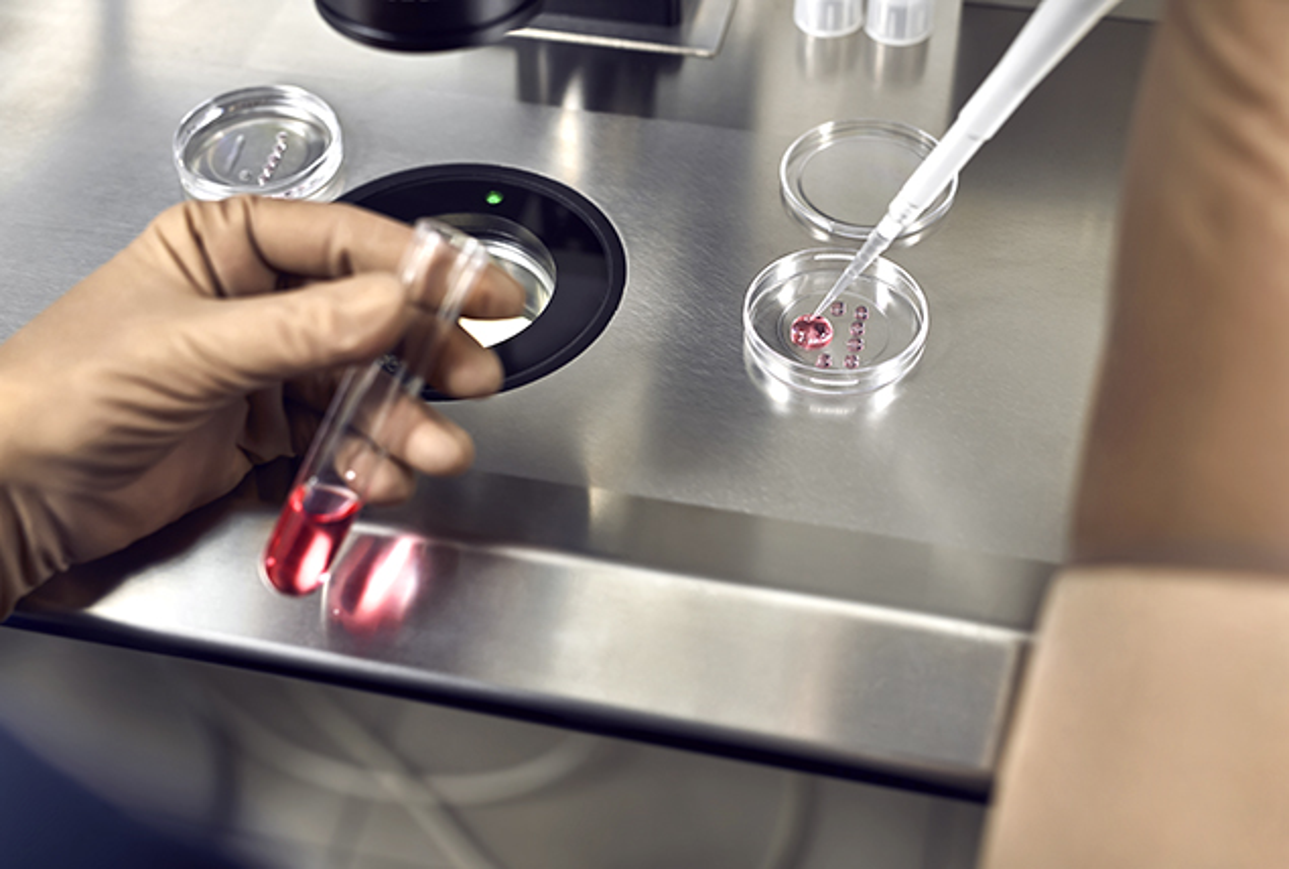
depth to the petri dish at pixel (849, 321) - 567 mm
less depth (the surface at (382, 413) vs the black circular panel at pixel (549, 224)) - The surface at (382, 413)
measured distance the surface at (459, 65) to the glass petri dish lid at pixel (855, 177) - 148 mm
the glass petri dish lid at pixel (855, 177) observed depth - 601 mm
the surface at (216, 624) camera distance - 501 mm
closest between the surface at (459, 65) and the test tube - The test tube
